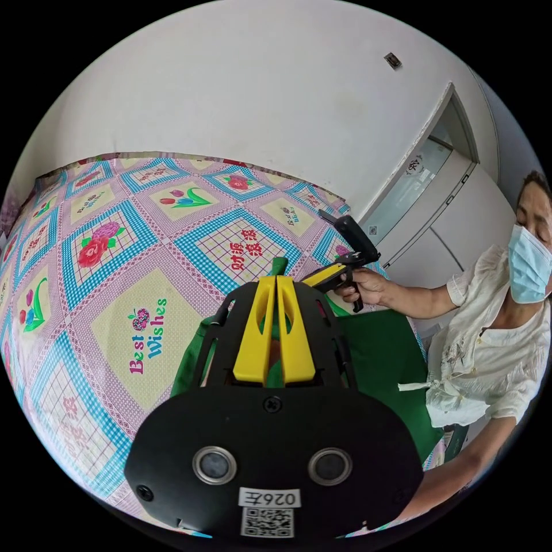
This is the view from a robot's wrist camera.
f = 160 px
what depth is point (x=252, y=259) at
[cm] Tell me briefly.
The estimated depth of point (x=252, y=259) from the camera is 42.4 centimetres.
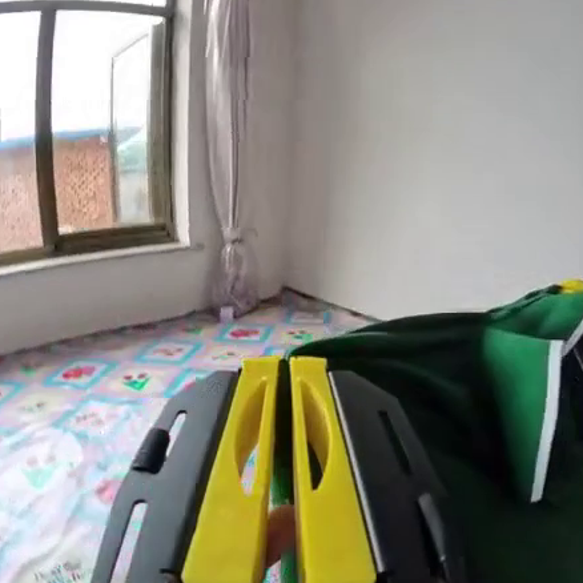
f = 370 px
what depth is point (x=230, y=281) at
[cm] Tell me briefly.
The estimated depth of point (x=230, y=281) from the camera is 209.3 centimetres.
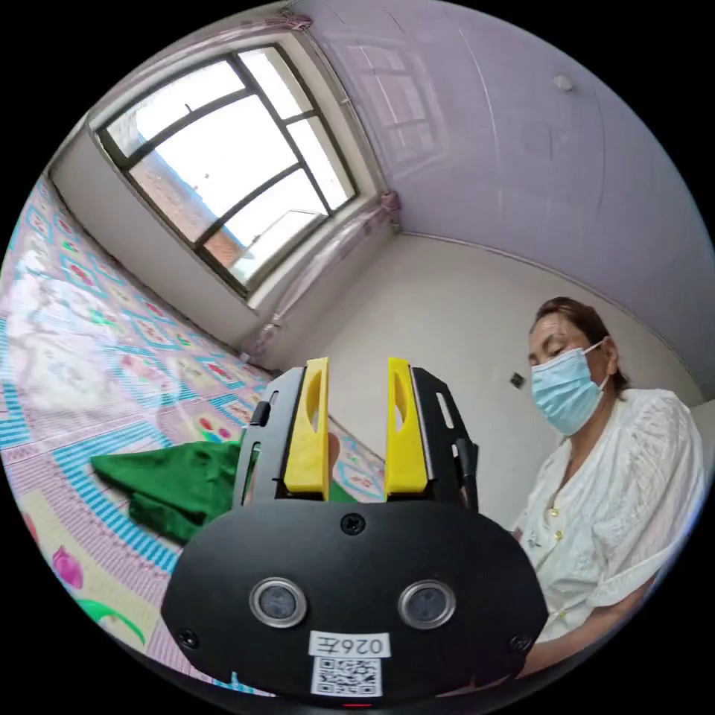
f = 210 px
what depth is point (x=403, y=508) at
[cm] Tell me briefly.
The estimated depth of point (x=403, y=508) from the camera is 4.9 centimetres.
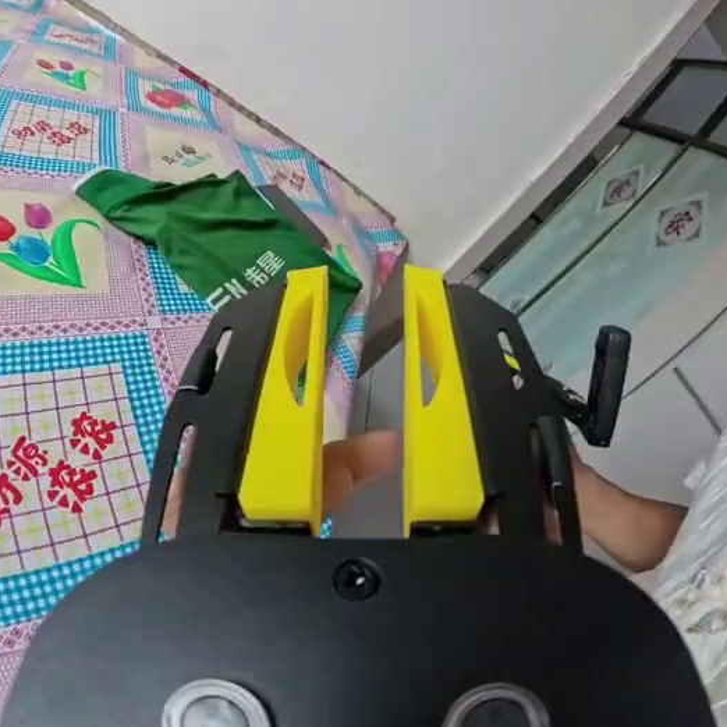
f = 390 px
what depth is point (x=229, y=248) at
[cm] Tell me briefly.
The estimated depth of point (x=229, y=248) from the camera is 48.6 centimetres.
